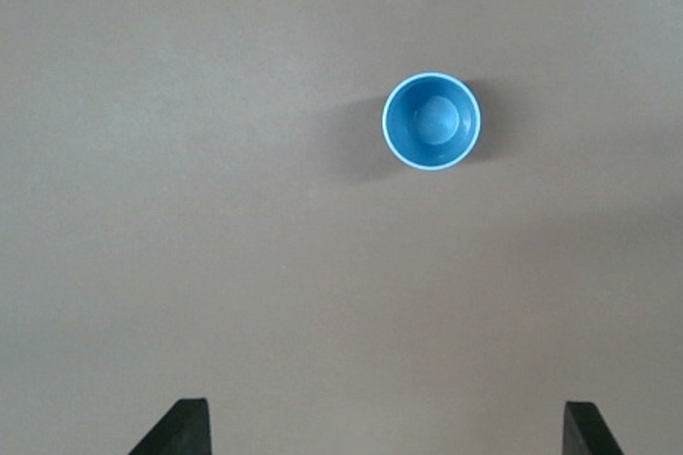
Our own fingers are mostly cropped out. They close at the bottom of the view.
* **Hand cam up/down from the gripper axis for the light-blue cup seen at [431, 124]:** up
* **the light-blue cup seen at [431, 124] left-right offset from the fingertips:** right: 1.6 cm
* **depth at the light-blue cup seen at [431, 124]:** 57.5 cm
